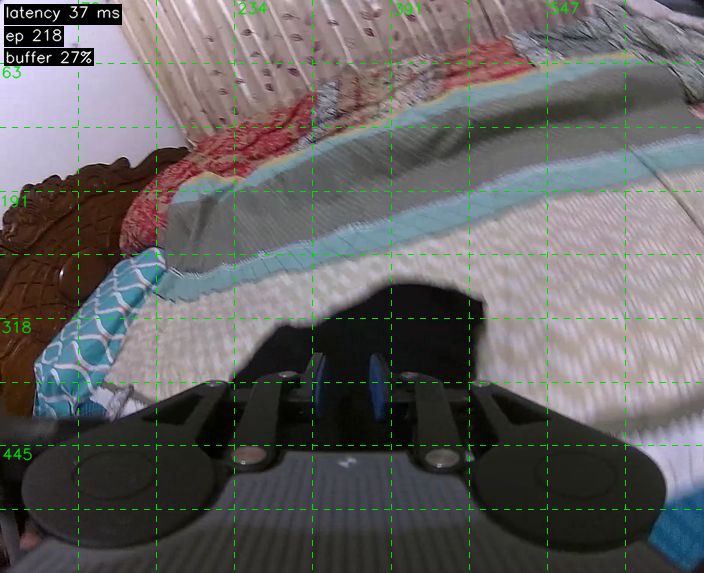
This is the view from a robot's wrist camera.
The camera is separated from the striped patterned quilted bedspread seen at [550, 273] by 24.7 centimeters.
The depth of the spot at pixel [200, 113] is 134.1 centimeters.
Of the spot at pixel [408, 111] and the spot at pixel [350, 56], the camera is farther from the spot at pixel [350, 56].
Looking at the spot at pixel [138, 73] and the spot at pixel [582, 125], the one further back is the spot at pixel [138, 73].
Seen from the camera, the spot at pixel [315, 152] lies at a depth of 70.9 centimeters.
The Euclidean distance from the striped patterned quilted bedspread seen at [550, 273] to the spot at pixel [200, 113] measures 164.1 centimeters.
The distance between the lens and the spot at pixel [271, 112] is 114.0 centimeters.
